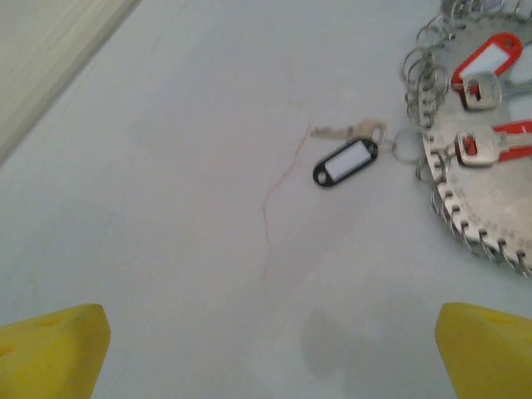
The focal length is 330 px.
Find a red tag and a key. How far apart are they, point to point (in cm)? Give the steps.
Red tag: at (499, 53), depth ≈ 21.0 cm
Key: at (486, 91), depth ≈ 20.7 cm
Gap in the image plane ≈ 2.7 cm
Depth gap = 21.0 - 20.7 = 0.3 cm
Straight-line distance = √(gap in the image plane² + depth gap²) = √(2.7² + 0.3²) = 2.7 cm
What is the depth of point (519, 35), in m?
0.212
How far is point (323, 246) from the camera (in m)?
0.217
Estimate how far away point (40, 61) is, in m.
0.370
